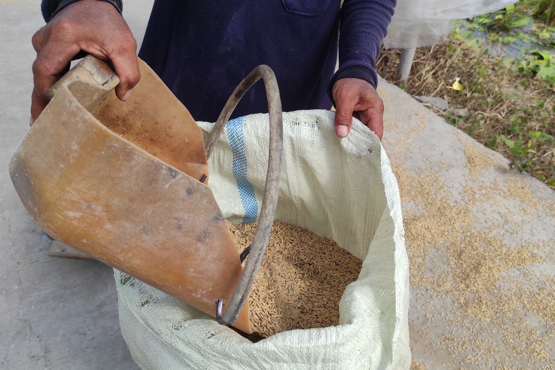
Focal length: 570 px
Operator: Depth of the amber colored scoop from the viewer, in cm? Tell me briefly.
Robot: Depth: 59.7 cm.
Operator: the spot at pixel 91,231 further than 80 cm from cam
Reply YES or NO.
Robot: NO
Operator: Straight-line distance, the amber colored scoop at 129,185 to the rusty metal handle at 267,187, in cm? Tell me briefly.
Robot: Estimated: 14.8 cm.
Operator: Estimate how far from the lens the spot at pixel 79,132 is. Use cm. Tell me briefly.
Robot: Close to 58.1 cm.
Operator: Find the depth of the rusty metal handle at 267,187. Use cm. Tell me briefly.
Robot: Somewhere near 63.4 cm.
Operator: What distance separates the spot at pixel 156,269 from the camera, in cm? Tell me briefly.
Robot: 64.3 cm or so.
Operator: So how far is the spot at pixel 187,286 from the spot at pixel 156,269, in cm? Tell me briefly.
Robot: roughly 4.5 cm
